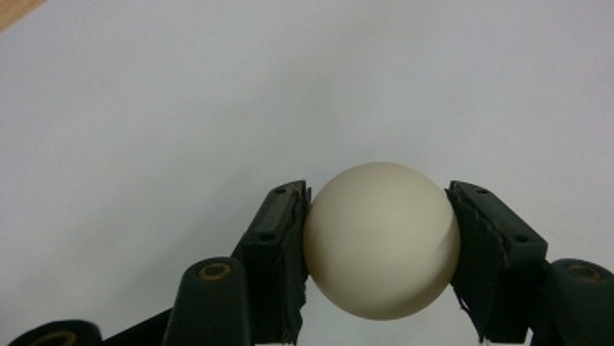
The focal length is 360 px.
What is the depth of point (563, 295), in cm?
6.0
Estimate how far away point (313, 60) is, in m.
0.225
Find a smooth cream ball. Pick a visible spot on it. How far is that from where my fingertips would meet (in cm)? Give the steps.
Where the fingertips would meet: at (374, 222), depth ≈ 11.4 cm
Smooth cream ball: at (381, 240), depth ≈ 8.2 cm
Ahead = object depth − fingertip depth = 8.2 − 11.4 = -3.2 cm
Right of the fingertips ≈ -0.1 cm
Down from the fingertips ≈ 0.2 cm
Distance = √(ahead² + right² + down²) = √((-3.2)² + (-0.1)² + 0.2²) = 3.2 cm
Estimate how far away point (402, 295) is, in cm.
8.4
